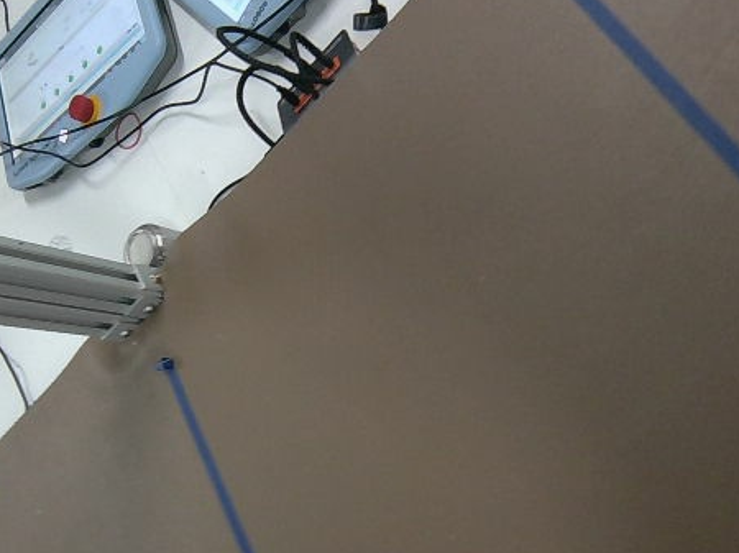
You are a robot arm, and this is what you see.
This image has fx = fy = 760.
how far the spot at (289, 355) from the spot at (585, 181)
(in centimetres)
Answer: Approx. 23.3 centimetres.
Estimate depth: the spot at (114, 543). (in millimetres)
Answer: Approx. 612 millimetres.
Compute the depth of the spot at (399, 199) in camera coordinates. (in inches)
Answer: Approx. 20.3 inches.
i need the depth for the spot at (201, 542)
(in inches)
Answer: Approx. 22.1 inches.
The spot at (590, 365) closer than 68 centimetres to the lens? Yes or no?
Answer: Yes.
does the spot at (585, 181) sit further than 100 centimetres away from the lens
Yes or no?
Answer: No.
